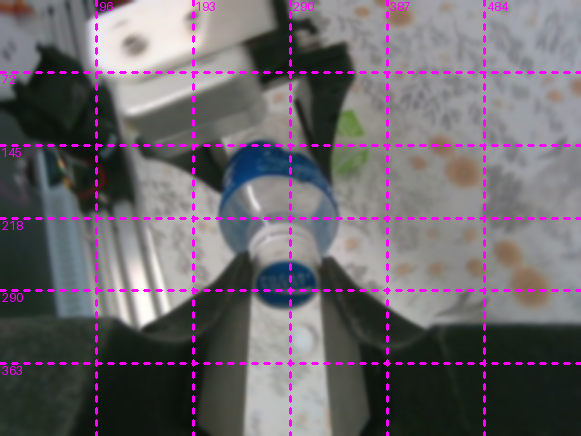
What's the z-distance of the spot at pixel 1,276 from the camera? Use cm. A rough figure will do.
44
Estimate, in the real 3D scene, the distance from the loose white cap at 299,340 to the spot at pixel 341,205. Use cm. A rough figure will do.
16
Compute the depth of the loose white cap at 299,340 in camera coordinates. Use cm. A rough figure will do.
38
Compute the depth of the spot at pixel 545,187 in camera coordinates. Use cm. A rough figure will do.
41
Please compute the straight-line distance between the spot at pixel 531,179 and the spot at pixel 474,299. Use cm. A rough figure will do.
16
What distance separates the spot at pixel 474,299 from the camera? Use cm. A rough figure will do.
38
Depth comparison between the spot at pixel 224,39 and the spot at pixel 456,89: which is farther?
spot at pixel 456,89
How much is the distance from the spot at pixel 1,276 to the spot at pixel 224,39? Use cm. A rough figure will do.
50
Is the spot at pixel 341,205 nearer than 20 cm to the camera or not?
no
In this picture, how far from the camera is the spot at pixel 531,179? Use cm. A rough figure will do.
42
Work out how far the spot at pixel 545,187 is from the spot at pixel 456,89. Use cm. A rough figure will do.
17
